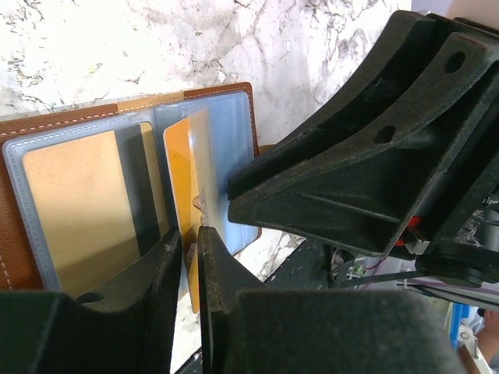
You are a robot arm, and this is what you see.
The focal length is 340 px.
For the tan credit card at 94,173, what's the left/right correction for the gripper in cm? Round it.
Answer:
left: 3
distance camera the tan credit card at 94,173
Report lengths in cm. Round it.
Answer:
12
